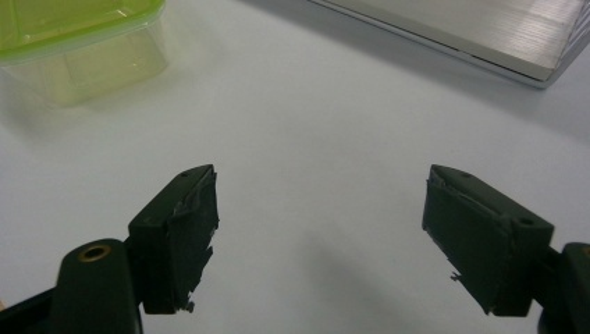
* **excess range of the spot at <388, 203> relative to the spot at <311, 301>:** 0.028 m.
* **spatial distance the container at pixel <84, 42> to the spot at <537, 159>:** 0.277 m.
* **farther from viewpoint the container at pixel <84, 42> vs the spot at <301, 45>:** The spot at <301, 45>.
